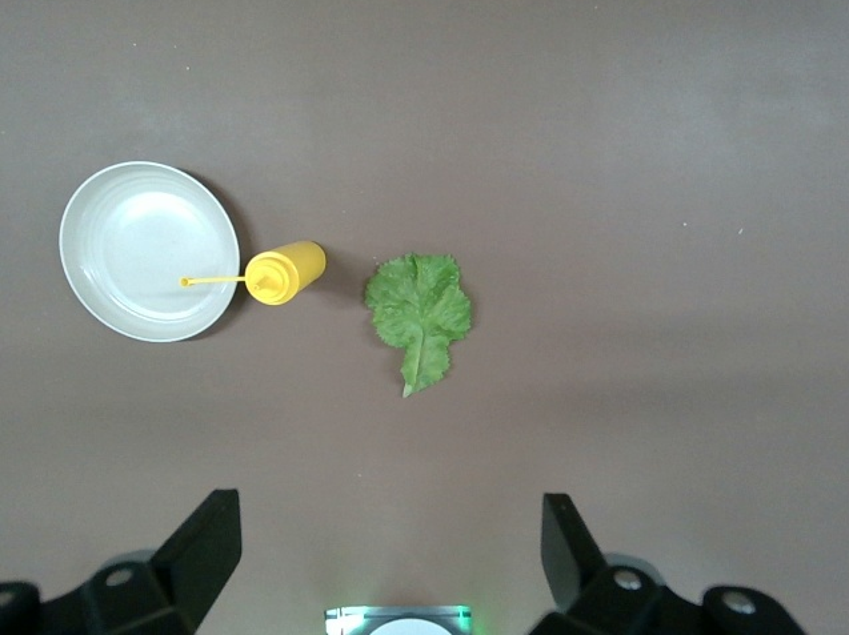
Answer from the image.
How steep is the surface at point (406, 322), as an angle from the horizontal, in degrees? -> 8°
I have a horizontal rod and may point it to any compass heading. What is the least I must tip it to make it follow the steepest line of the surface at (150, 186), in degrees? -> 20°
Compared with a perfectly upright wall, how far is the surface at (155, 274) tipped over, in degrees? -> 88°
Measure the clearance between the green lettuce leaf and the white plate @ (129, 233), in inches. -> 5.7 inches
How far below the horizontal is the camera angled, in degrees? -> 77°
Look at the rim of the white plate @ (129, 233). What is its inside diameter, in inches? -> 7.2 inches
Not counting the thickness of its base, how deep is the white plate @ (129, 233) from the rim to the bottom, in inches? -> 0.7 inches
